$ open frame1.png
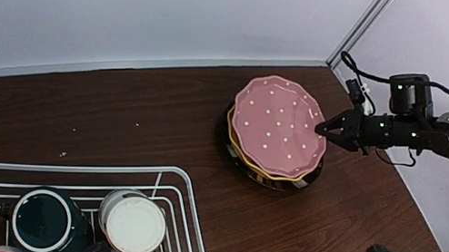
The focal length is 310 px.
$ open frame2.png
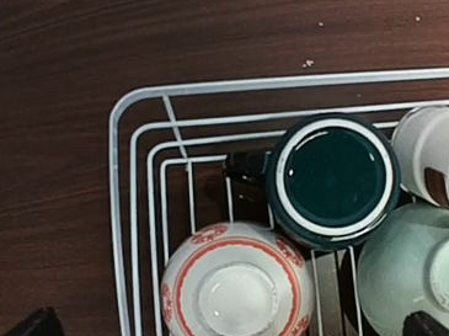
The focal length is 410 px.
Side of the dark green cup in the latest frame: right.
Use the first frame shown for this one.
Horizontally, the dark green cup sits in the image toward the left.
